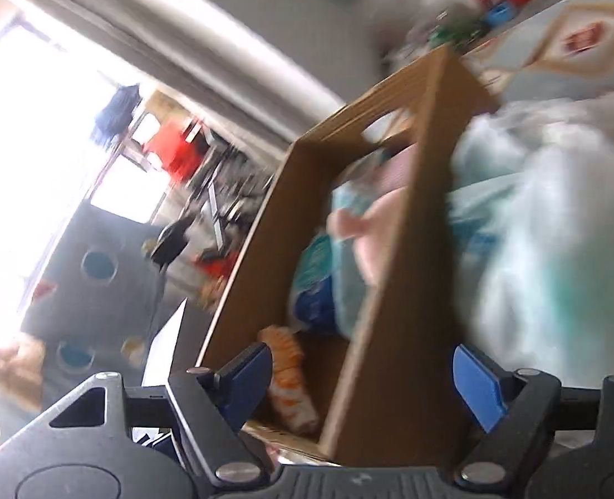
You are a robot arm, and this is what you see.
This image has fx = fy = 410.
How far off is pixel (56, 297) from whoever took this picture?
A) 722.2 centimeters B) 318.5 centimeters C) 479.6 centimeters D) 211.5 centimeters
D
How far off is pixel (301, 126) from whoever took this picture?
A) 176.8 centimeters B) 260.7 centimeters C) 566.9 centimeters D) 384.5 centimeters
A
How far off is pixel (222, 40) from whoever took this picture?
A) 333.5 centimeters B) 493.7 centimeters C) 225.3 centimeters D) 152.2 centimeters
D
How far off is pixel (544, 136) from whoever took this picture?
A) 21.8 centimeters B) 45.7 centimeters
A
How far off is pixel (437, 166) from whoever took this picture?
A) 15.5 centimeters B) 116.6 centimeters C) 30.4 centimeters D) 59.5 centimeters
C
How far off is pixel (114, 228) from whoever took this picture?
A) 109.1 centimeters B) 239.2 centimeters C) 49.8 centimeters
B
